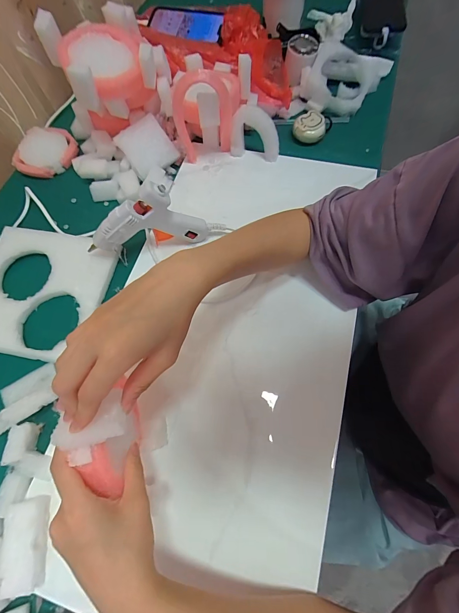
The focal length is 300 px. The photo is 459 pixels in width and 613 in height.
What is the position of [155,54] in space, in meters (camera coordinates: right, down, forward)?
(-0.098, -0.336, 0.399)

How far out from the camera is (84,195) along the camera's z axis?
0.483 m

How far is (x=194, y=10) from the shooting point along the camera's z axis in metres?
0.560

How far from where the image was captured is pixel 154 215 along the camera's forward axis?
13.99 inches

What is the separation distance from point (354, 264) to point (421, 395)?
0.153 metres

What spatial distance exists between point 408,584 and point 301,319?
3.220ft

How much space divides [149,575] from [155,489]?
0.331 feet

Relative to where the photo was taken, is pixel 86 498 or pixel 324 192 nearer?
pixel 86 498

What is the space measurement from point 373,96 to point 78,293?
58.3 cm

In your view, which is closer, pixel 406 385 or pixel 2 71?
pixel 406 385

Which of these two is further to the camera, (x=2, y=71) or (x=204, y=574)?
(x=2, y=71)

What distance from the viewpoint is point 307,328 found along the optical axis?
36.1 centimetres

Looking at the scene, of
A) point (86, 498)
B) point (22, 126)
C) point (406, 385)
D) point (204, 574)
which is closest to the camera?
point (86, 498)

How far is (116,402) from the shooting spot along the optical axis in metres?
0.219

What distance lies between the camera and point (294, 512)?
291 mm

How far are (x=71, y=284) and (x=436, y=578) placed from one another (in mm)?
487

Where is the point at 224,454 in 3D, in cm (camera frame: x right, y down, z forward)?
(-0.5, 15.5, 31.4)

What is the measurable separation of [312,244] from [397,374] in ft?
0.627

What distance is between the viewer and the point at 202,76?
368 millimetres

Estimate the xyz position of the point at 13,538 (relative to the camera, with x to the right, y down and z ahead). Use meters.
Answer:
(-0.203, 0.218, 0.281)

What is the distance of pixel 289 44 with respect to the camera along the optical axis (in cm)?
51.1

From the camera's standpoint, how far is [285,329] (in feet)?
1.188

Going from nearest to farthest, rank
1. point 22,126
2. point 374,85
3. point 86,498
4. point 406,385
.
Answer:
1. point 86,498
2. point 406,385
3. point 374,85
4. point 22,126
